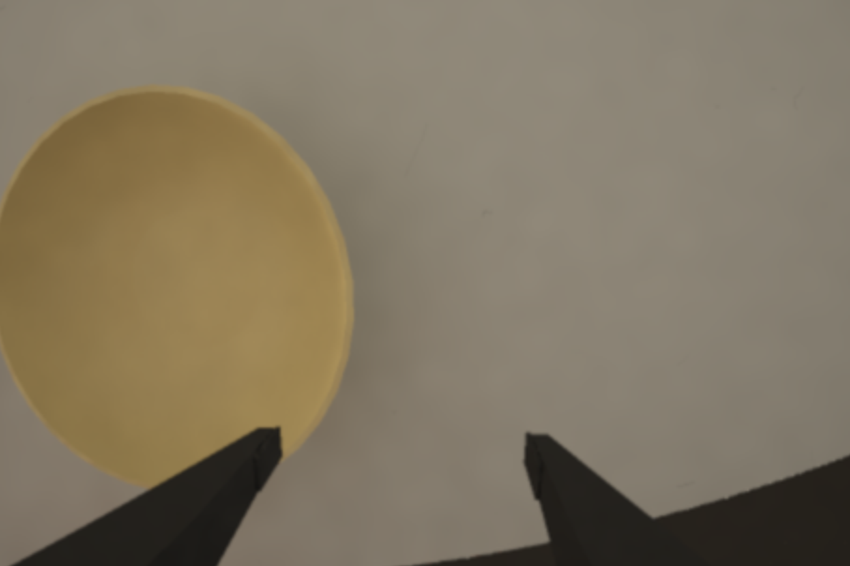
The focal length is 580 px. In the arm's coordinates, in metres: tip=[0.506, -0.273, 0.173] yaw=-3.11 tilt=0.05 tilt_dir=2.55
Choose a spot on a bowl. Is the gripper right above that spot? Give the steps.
Bowl: at (169, 282)
Going straight down, the gripper lands at: (409, 318)
Error right in the picture: about -0.129 m
Error up in the picture: about 0.021 m
Picture right, in the arm's axes = (cos(yaw), sin(yaw)) = (cos(-3.11), sin(-3.11)) = (-1.000, -0.032)
Picture up, in the arm's axes = (-sin(yaw), cos(yaw)) = (0.032, -1.000)
Move = error right * picture right + error up * picture up = -0.129 * (-1.000, -0.032) + 0.021 * (0.032, -1.000) = (0.130, -0.017) m
Target = tip + move = (0.506, -0.273) + (0.130, -0.017) = (0.636, -0.290) m
Length of the move = sqrt(0.130^2 + (-0.017)^2) = 0.131 m
Lined up (within 0.02 m)? 0.131 >= 0.02, so no
